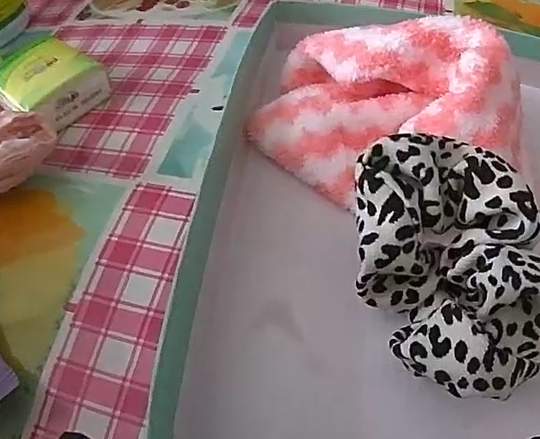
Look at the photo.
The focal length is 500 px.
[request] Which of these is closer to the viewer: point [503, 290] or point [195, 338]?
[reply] point [503, 290]
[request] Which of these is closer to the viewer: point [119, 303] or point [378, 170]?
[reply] point [378, 170]
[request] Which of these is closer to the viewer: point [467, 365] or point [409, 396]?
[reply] point [467, 365]
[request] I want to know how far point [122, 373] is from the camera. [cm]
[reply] 15.8
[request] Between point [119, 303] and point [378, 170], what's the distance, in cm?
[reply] 10.2
